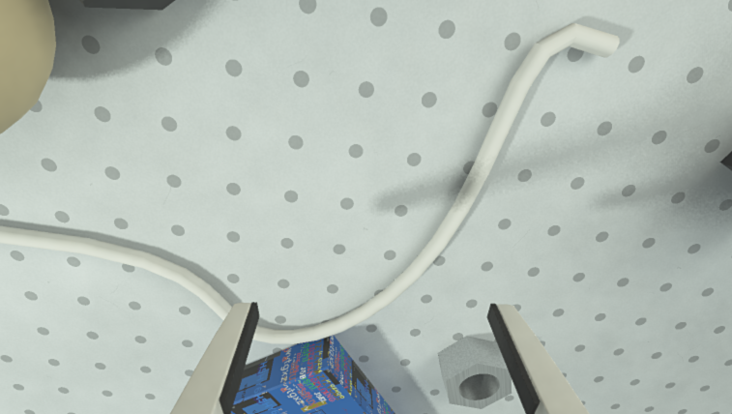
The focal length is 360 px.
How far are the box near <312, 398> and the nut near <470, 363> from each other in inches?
3.1
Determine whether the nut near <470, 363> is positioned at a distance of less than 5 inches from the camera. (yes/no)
no
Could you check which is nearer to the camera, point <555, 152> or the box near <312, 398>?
point <555, 152>
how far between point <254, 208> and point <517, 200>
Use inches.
4.3
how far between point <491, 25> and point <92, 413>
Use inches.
11.1
